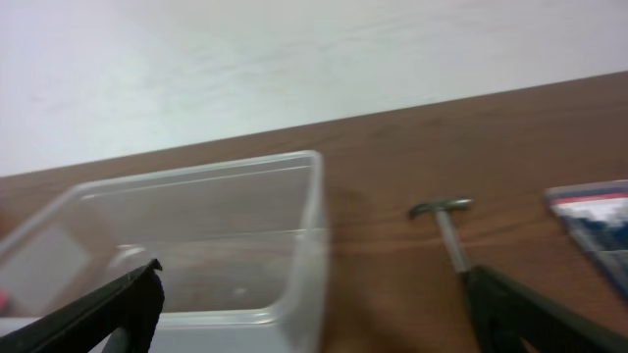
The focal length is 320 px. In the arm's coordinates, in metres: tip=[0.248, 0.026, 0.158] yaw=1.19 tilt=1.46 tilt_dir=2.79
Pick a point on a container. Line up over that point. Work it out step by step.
Container: at (226, 219)
Where the gripper would land: below the picture
Error right in the picture ≈ -0.142 m
Error up in the picture ≈ 0.233 m
Picture right, in the arm's axes = (cos(yaw), sin(yaw)) = (cos(1.19), sin(1.19)) = (0.372, 0.928)
Picture up, in the arm's axes = (-sin(yaw), cos(yaw)) = (-0.928, 0.372)
Move = error right × picture right + error up × picture up = -0.142 × (0.372, 0.928) + 0.233 × (-0.928, 0.372) = (-0.269, -0.045) m
Target = tip + move = (0.248, 0.026) + (-0.269, -0.045) = (-0.021, -0.019) m
Length of the move = √((-0.269)² + (-0.045)²) = 0.273 m
Lined up to begin with (within 0.02 m)? 0.273 ≥ 0.02, so no
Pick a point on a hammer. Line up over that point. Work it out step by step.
Hammer: at (444, 205)
Where the gripper would land: below the picture
Error right in the picture ≈ 0.105 m
Error up in the picture ≈ 0.220 m
Picture right, in the arm's axes = (cos(yaw), sin(yaw)) = (cos(1.19), sin(1.19)) = (0.372, 0.928)
Picture up, in the arm's axes = (-sin(yaw), cos(yaw)) = (-0.928, 0.372)
Move = error right × picture right + error up × picture up = 0.105 × (0.372, 0.928) + 0.220 × (-0.928, 0.372) = (-0.165, 0.179) m
Target = tip + move = (0.248, 0.026) + (-0.165, 0.179) = (0.083, 0.205) m
Length of the move = √((-0.165)² + 0.179²) = 0.243 m
Lined up to begin with (within 0.02 m)? 0.243 ≥ 0.02, so no
